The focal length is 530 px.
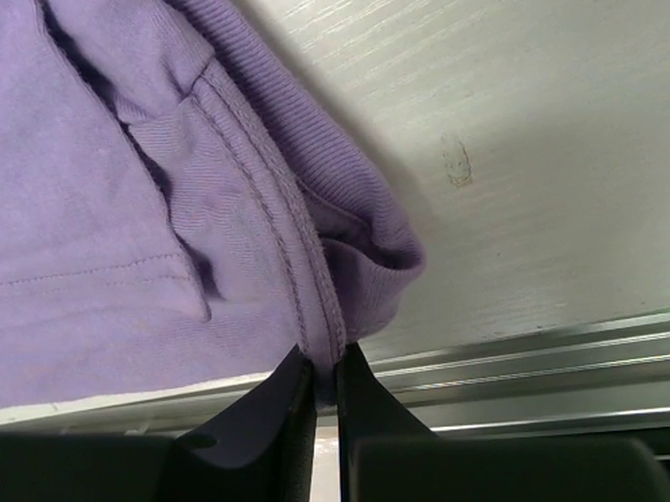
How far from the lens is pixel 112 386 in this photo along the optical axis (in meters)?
0.190

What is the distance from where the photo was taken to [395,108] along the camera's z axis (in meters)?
0.108

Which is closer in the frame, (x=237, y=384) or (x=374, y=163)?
(x=374, y=163)

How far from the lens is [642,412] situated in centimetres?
15.5

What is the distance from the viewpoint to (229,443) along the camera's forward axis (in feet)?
0.241

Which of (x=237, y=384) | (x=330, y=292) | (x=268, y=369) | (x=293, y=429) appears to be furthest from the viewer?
(x=237, y=384)

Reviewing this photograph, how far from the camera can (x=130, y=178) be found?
12.2 centimetres

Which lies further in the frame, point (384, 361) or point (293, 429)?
point (384, 361)

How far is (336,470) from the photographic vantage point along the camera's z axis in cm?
20.2

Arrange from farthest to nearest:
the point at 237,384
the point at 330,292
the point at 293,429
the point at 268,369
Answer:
the point at 237,384 > the point at 268,369 > the point at 330,292 > the point at 293,429

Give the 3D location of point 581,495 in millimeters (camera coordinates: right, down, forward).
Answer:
(15, 15, 30)

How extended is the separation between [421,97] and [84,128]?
7.2 cm

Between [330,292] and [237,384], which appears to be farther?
[237,384]

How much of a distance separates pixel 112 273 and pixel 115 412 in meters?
0.107

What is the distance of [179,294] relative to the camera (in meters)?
0.142

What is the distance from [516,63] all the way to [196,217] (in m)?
0.076

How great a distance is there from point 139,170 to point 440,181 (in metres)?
0.067

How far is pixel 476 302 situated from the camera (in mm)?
137

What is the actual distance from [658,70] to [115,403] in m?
0.217

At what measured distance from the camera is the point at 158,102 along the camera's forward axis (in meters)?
0.108

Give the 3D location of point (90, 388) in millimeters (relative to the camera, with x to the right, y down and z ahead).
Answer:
(-91, 52, 197)

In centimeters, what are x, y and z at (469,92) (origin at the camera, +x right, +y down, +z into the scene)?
(2.6, -3.1, 10.3)

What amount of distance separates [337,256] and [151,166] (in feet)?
0.153
